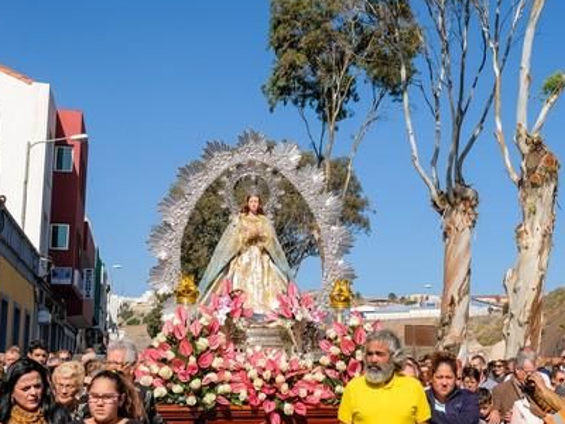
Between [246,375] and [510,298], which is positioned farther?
[510,298]

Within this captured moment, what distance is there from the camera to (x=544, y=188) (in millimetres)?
17007

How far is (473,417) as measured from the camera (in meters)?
6.84

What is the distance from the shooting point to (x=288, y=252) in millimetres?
20928

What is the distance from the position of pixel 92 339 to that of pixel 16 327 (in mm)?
31128

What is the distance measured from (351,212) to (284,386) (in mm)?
25433

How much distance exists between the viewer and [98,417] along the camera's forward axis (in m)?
4.59

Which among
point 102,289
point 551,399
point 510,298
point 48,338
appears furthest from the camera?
point 102,289

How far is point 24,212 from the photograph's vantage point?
2794 cm

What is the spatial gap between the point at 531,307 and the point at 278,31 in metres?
11.9

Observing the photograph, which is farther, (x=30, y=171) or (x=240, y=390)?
(x=30, y=171)

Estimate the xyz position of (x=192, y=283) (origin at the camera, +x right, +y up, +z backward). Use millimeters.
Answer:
(-821, -652, -8529)

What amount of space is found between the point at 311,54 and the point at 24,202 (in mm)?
9633

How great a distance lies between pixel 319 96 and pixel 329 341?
19.4 metres

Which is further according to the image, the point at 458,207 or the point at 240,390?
the point at 458,207

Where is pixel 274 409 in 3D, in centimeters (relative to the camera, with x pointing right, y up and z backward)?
(-5, -134, -637)

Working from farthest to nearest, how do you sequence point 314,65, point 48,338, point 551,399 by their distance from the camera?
point 48,338, point 314,65, point 551,399

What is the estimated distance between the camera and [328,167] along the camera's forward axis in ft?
82.7

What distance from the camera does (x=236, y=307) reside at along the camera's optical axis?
24.1 ft

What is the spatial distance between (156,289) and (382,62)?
53.6 feet

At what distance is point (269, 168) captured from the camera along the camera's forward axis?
9782 millimetres

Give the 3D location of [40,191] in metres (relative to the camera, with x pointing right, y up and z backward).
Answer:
(-7.77, 0.66, -29.76)

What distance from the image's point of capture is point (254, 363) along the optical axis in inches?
256
